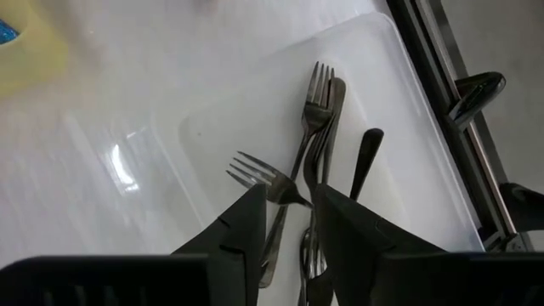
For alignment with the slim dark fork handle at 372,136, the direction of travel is right.
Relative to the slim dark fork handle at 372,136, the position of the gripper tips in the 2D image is lower.
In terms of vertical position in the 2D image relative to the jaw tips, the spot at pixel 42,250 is further down.
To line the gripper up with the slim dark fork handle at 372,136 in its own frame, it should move 3.3 inches right and 0.9 inches down.
